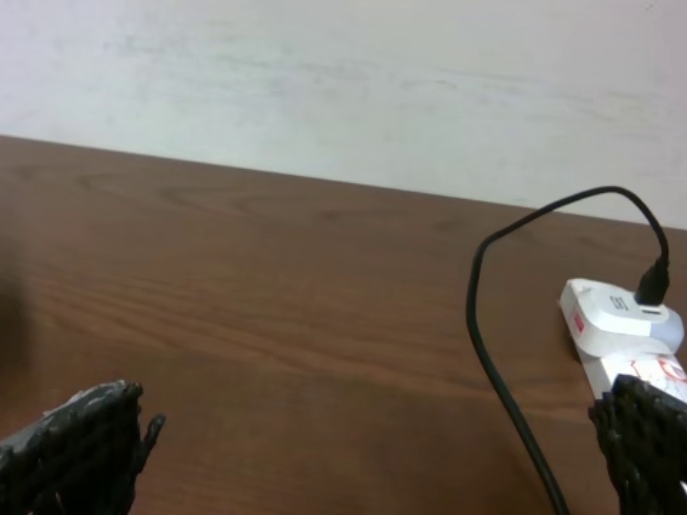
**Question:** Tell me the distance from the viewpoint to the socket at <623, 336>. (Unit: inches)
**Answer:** Approximately 12 inches

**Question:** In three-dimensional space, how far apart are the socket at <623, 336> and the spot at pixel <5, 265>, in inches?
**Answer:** Approximately 20 inches

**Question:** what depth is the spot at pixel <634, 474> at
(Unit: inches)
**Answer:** Approximately 3 inches

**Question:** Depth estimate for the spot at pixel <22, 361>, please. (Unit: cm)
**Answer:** Approximately 32 centimetres

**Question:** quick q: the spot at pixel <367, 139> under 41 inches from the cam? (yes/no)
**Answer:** Yes

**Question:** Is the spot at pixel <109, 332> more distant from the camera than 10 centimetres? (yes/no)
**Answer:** Yes

